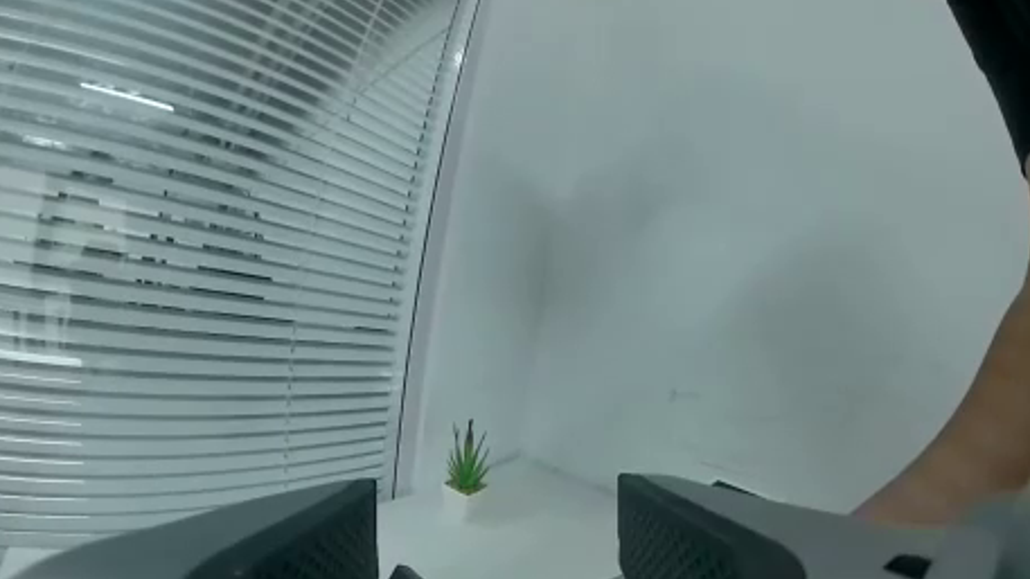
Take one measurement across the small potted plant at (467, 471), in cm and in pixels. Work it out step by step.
True size ≈ 10.9 cm
Edges: (462, 508), (473, 432)
Apparent size = √((473 − 462)² + (508 − 432)²) = 77 px
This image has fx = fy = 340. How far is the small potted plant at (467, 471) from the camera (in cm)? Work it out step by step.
Depth = focal length × true size / apparent size = 340 × 10.9 / 77 = 48.1 cm
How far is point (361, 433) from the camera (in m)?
0.459
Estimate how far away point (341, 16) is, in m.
0.352
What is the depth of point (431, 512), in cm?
44.5
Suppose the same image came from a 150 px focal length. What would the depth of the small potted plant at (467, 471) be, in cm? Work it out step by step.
Depth = focal length × true size / apparent size = 150 × 10.9 / 77 = 21.2 cm
